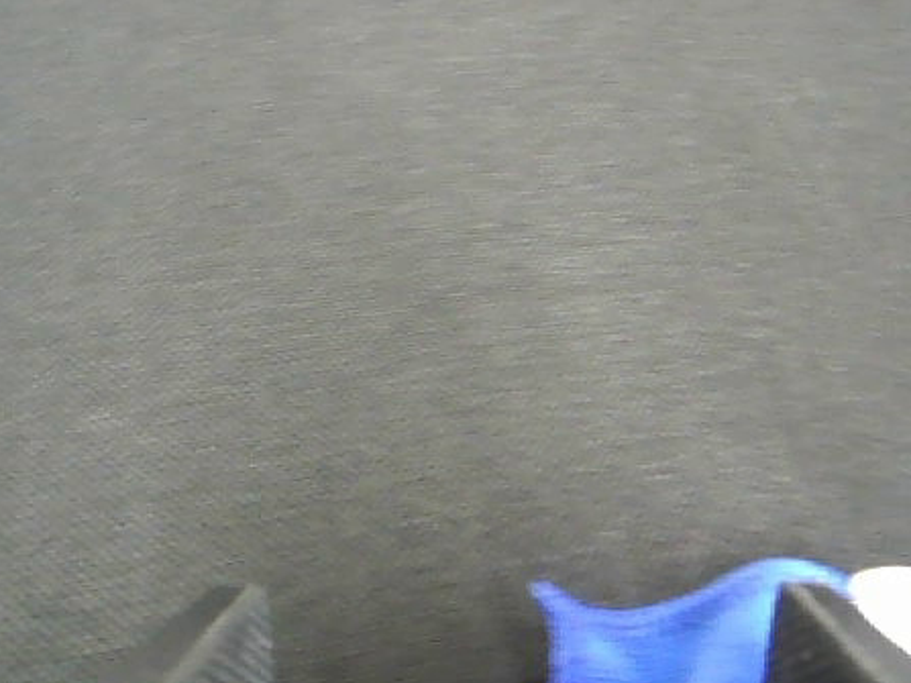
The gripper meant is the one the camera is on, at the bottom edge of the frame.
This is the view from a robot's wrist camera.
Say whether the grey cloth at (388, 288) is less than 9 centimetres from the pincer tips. Nope
